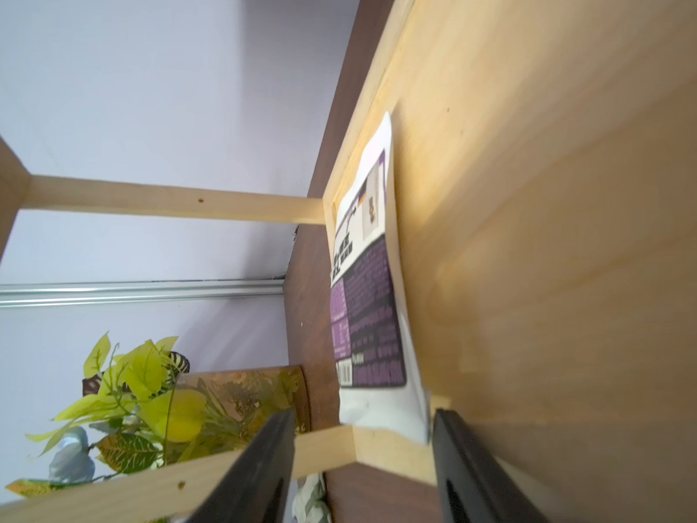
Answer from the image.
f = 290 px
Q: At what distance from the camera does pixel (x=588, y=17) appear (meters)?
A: 0.061 meters
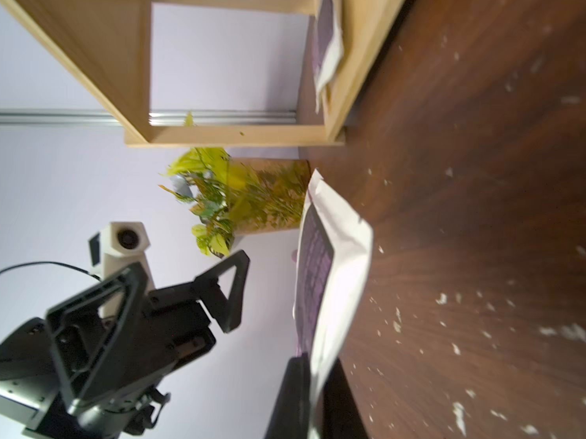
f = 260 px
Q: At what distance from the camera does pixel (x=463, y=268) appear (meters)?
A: 0.125 meters
